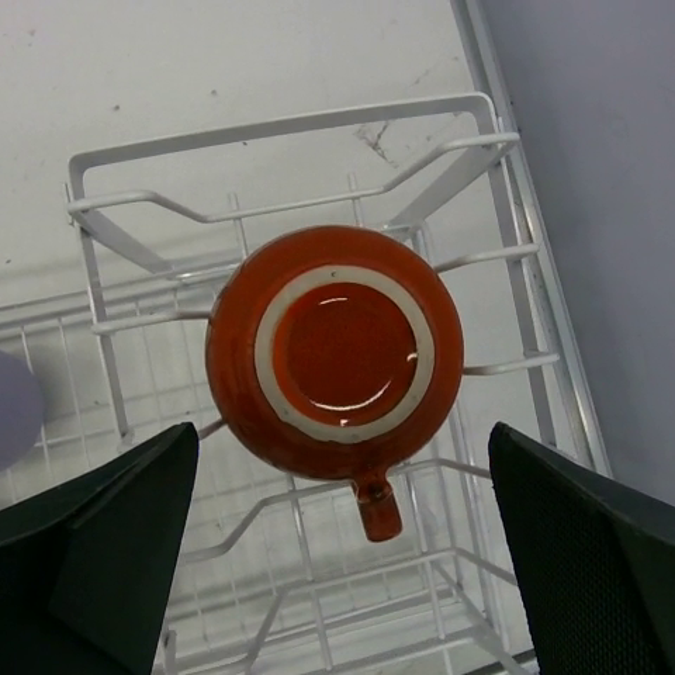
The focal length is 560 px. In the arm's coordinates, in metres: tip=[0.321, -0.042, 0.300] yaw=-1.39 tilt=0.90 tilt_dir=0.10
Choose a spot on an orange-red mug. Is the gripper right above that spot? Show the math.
Orange-red mug: pixel (336, 350)
Going straight down, the gripper lands at: (334, 409)
Gap right in the image: about 0.000 m
Gap up in the image: about 0.017 m
Image right, in the arm's axes = (cos(yaw), sin(yaw)) = (cos(-1.39), sin(-1.39)) = (0.180, -0.984)
Image up, in the arm's axes = (-sin(yaw), cos(yaw)) = (0.984, 0.180)
Move = gap right * image right + gap up * image up = 0.000 * (0.180, -0.984) + 0.017 * (0.984, 0.180) = (0.017, 0.003) m
New position = tip + move = (0.321, -0.042) + (0.017, 0.003) = (0.338, -0.039) m
Distance to move = sqrt(0.017^2 + 0.003^2) = 0.017 m
Lined up (within 0.02 m)? 0.017 < 0.02, so yes
